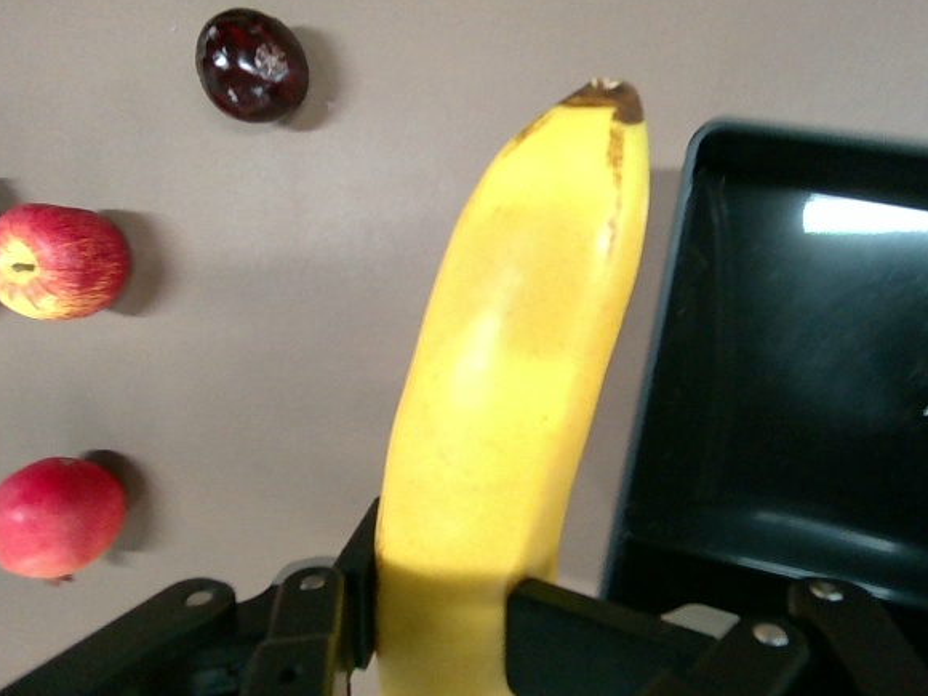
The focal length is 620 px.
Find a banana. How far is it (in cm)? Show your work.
Pixel: (532, 292)
Opposite edges: (412, 364), (593, 413)
Span in pixels = √((593 - 412)² + (413 - 364)²) = 188 px
Actual span ≈ 3.7 cm
Distance from the camera = focal length · actual span / span in pixels = 620 · 3.7 / 188 = 12.2 cm
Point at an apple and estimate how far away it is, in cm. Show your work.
Pixel: (58, 260)
Opposite edges: (56, 205), (56, 319)
Span in pixels = 319 - 205 = 114 px
Actual span ≈ 6.9 cm
Distance from the camera = focal length · actual span / span in pixels = 620 · 6.9 / 114 = 37.5 cm
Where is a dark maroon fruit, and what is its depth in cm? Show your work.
Pixel: (250, 60)
Opposite edges: (252, 10), (252, 120)
Span in pixels = 120 - 10 = 110 px
Actual span ≈ 5.8 cm
Distance from the camera = focal length · actual span / span in pixels = 620 · 5.8 / 110 = 32.7 cm
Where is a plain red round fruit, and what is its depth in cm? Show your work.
Pixel: (55, 516)
Opposite edges: (23, 467), (85, 566)
Span in pixels = √((85 - 23)² + (566 - 467)²) = 117 px
Actual span ≈ 7.7 cm
Distance from the camera = focal length · actual span / span in pixels = 620 · 7.7 / 117 = 40.8 cm
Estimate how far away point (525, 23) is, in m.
0.349
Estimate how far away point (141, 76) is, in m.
0.403
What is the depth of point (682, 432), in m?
0.363
